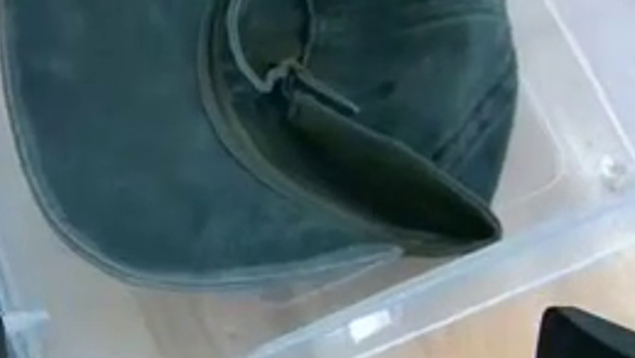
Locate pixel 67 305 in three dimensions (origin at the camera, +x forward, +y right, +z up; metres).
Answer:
(0.387, -0.127, -0.064)

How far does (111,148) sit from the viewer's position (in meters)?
0.270

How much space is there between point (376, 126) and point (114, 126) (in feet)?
0.311

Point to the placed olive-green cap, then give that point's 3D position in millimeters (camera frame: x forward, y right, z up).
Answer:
(243, 74), at (265, -25, 34)

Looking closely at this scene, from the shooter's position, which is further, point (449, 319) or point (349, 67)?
point (449, 319)

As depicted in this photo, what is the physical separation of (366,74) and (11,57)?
0.126 meters

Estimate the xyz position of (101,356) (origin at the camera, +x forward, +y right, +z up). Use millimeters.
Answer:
(383, -108, -89)

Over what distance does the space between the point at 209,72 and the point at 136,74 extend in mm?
27

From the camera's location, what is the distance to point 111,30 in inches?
10.46

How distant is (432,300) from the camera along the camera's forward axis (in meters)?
0.359

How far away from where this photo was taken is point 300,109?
0.276m

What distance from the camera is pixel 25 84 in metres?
0.267

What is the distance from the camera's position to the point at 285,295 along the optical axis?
375 mm

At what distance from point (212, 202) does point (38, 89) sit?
7.2 centimetres

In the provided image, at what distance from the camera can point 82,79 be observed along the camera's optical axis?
268mm

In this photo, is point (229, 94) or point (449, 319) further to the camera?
point (449, 319)

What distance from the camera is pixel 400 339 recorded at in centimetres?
35.5
